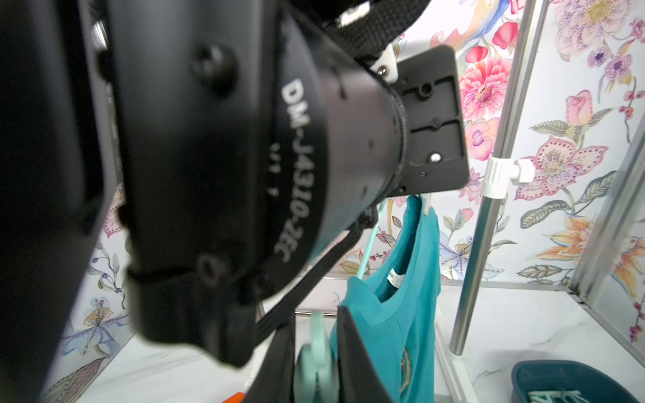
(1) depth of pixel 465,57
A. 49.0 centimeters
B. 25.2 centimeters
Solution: A. 49.0 centimeters
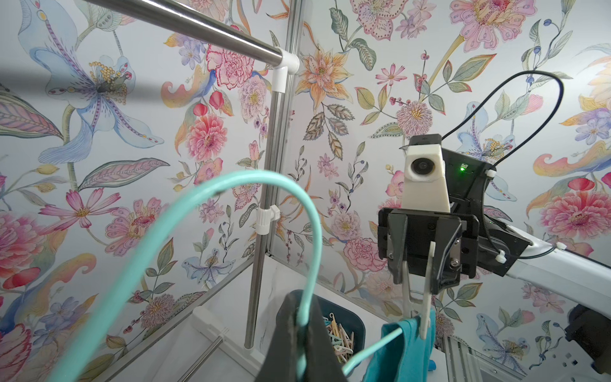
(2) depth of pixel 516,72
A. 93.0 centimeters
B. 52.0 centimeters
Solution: B. 52.0 centimeters
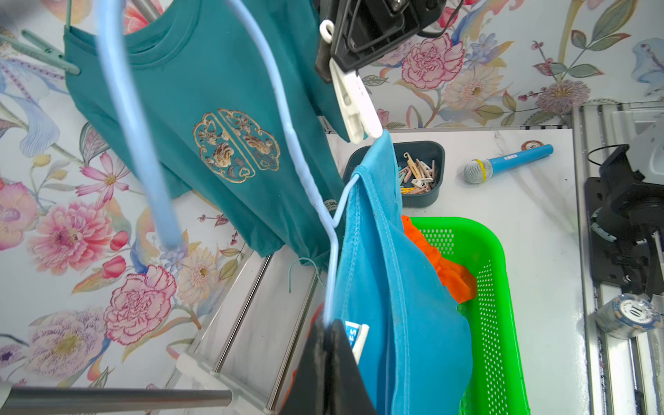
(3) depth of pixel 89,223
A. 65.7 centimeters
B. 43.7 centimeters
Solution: B. 43.7 centimeters
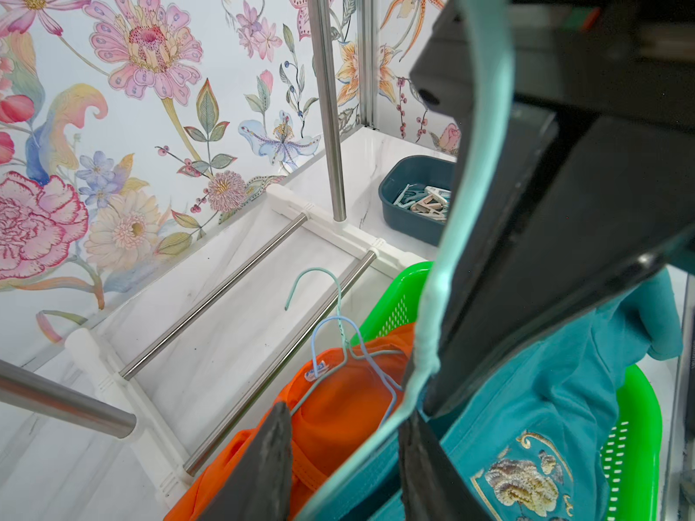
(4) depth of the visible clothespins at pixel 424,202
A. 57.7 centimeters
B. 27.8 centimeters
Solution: A. 57.7 centimeters
